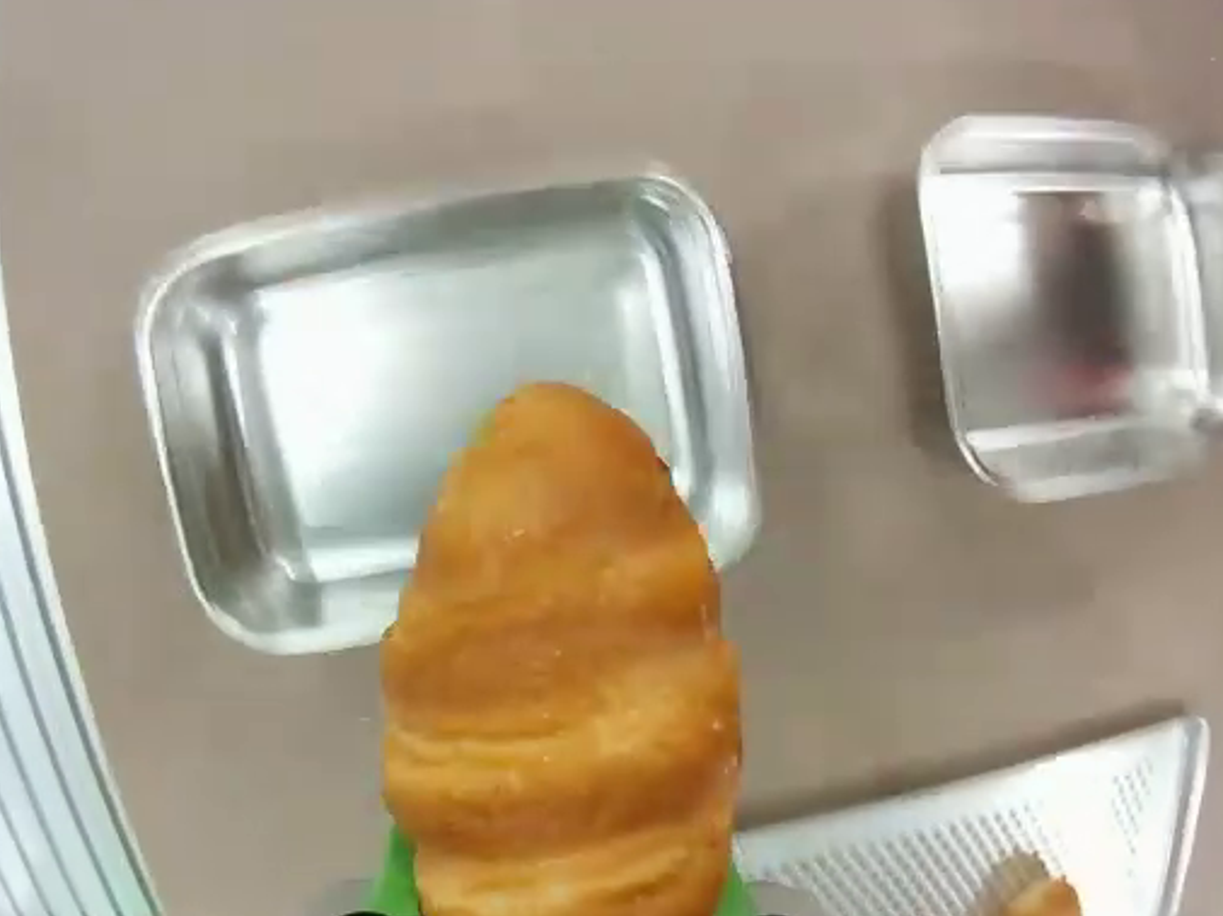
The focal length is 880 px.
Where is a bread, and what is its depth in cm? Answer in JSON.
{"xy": [561, 750], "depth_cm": 9.9}
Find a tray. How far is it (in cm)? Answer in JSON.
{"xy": [325, 351], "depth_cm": 30.2}
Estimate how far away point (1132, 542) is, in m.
0.34
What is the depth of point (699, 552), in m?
0.11
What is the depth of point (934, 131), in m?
0.29
